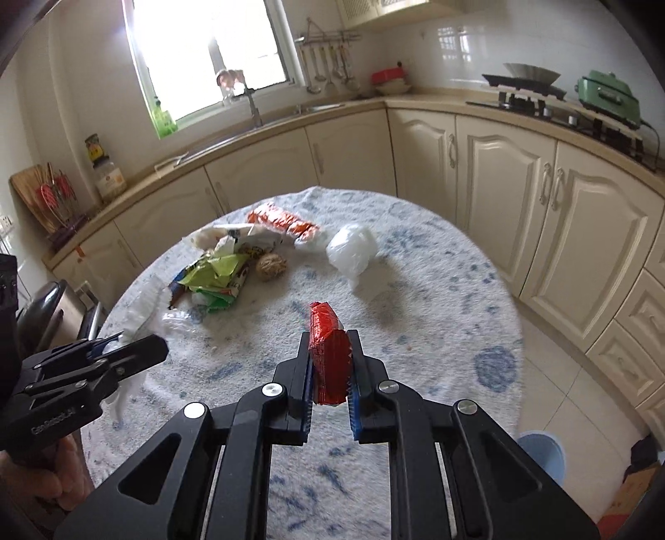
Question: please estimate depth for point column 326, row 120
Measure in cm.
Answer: 92.8 centimeters.

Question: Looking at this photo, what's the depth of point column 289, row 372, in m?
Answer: 0.092 meters.

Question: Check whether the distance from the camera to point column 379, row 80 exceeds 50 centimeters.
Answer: Yes.

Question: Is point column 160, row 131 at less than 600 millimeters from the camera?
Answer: No.

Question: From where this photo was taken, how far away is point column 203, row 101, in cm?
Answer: 115.1 centimeters.

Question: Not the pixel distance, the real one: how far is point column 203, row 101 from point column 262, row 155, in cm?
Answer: 78.6 centimeters.

